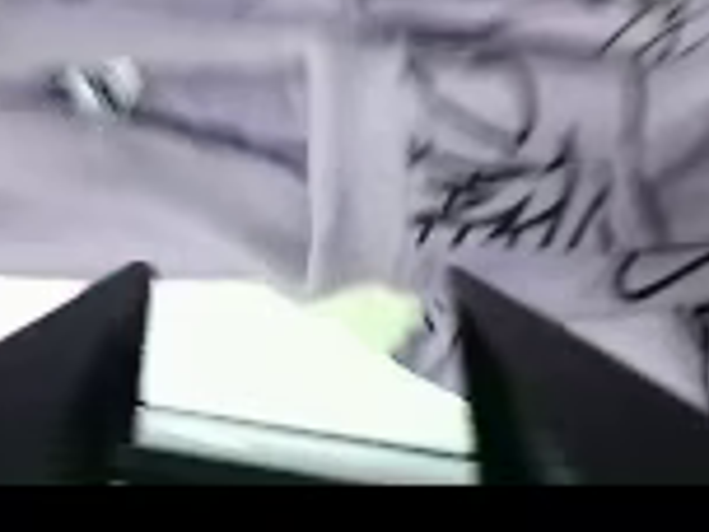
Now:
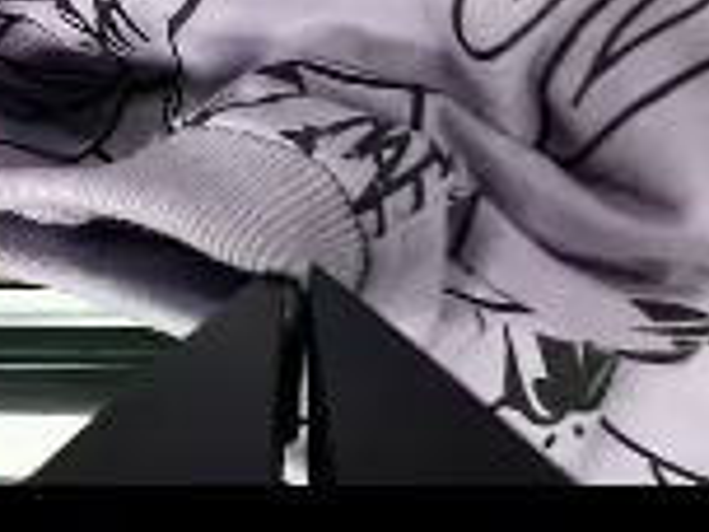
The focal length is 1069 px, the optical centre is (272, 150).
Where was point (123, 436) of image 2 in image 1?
on the gripper
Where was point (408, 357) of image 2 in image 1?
on the gripper
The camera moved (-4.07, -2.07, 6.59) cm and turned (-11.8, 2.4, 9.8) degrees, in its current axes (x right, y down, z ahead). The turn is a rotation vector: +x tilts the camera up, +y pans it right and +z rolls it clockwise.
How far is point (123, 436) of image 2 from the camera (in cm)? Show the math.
In image 1: it moves with the camera, so can't triangulate
Depth by eye ≈ 13.0 cm
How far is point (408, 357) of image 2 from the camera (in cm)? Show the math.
In image 1: it moves with the camera, so can't triangulate
Depth by eye ≈ 15.7 cm
